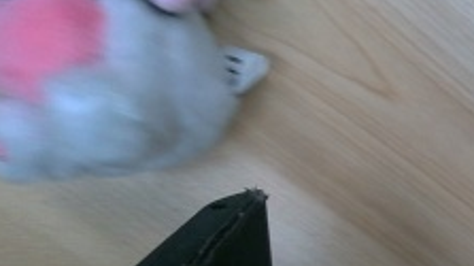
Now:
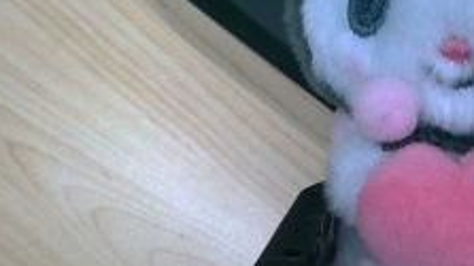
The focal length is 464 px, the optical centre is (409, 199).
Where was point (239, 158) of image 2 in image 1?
out of view
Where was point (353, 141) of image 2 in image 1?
moved
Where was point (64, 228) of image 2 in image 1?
out of view
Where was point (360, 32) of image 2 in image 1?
moved
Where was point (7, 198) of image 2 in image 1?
out of view
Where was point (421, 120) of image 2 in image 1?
moved
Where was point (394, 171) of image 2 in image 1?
moved
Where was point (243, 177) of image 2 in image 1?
out of view
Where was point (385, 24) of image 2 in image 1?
out of view
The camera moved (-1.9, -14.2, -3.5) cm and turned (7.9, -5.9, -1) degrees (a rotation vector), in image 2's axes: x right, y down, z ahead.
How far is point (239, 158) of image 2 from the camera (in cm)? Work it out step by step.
In image 1: out of view, so can't triangulate
Depth by eye ≈ 18.9 cm
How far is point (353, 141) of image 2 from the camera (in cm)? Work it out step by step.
In image 1: it moved, so can't triangulate
Depth by eye ≈ 6.8 cm
